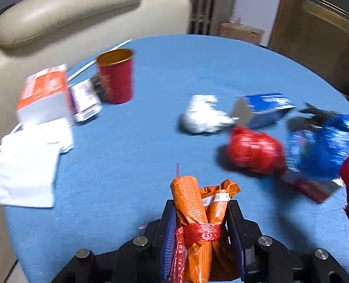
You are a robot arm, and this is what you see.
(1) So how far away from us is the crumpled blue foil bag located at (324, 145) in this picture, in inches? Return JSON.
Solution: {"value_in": 5.9}
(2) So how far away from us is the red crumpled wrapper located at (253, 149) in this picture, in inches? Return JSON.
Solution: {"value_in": 8.1}
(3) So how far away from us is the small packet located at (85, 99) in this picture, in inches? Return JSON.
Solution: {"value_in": 12.1}
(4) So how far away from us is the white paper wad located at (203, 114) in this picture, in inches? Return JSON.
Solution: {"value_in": 9.7}
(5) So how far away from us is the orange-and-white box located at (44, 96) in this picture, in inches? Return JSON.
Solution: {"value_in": 8.9}
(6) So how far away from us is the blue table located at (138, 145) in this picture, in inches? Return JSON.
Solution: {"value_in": 10.2}
